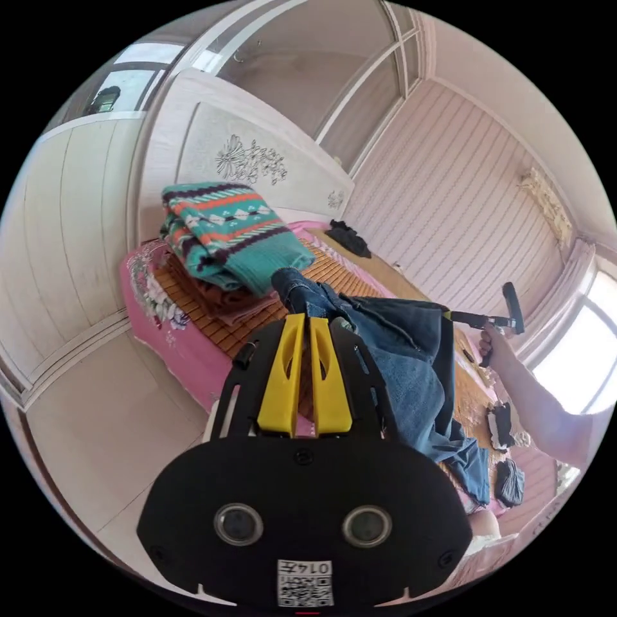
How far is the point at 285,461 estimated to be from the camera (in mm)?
44

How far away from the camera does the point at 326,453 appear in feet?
0.154

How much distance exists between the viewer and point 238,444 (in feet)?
0.156
